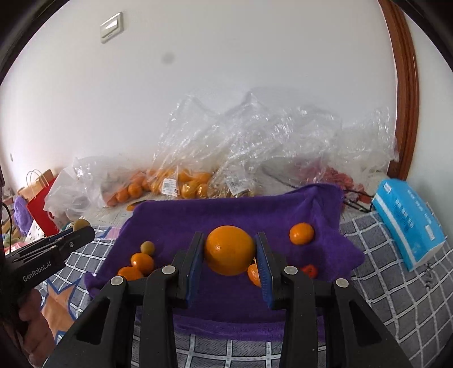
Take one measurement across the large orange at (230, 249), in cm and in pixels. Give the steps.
Physical size ≈ 3.3 cm
Edge pixels: (230, 225), (230, 276)
Apparent size = 276 − 225 = 51 px
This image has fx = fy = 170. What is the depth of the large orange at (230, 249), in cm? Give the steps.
Distance = focal length × physical size / apparent size = 170 × 3.3 / 51 = 11.0 cm
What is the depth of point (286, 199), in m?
0.279
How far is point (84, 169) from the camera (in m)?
0.277
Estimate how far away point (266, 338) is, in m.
0.128
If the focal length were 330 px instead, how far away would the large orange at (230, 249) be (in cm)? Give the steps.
Distance = focal length × physical size / apparent size = 330 × 3.3 / 51 = 21.4 cm
